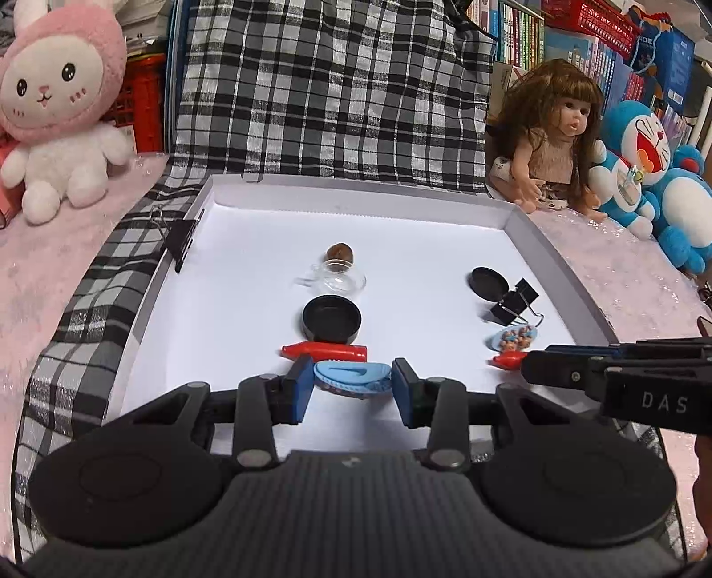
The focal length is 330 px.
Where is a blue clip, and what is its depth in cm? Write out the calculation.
Location: (359, 378)
Edges: (351, 394), (352, 362)
Size in pixels = √((352 - 351)² + (394 - 362)²) = 32 px
Actual size ≈ 1.6 cm
Distance = focal length × actual size / size in pixels = 330 × 1.6 / 32 = 16.5 cm
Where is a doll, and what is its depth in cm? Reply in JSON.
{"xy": [545, 131], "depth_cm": 36.8}
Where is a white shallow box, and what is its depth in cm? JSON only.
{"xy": [216, 323], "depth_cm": 18.4}
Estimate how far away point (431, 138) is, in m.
0.380
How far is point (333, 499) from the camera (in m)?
0.049
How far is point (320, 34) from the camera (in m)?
0.294
